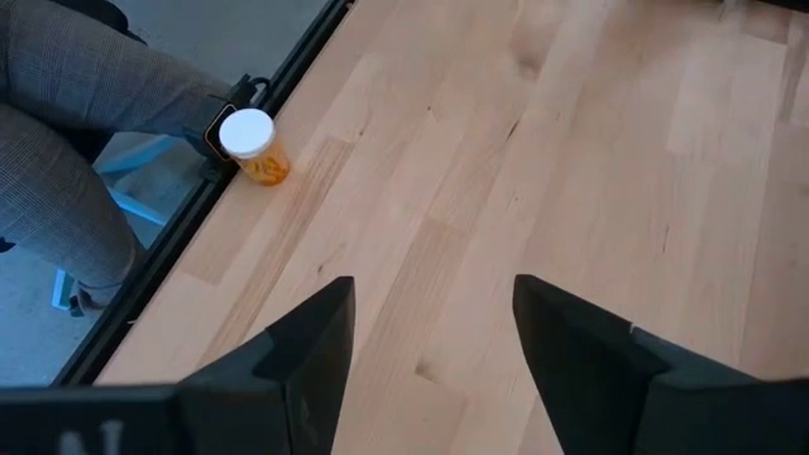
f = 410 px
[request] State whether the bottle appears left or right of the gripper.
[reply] Left
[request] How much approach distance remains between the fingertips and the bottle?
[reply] 246 mm
